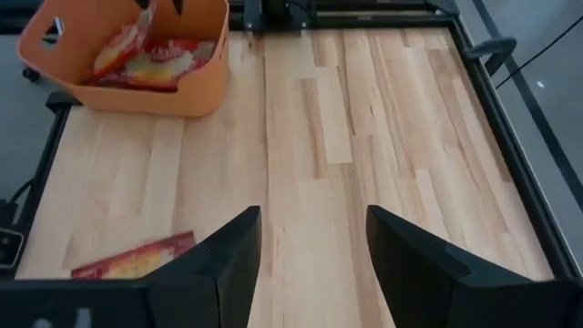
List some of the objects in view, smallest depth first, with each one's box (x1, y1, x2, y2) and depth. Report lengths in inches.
1. red snack packet: [71, 231, 195, 280], 15.1 in
2. red snack packet: [100, 40, 215, 91], 18.5 in
3. red snack packet: [90, 5, 155, 80], 19.2 in
4. orange plastic basket: [17, 0, 229, 117], 19.7 in

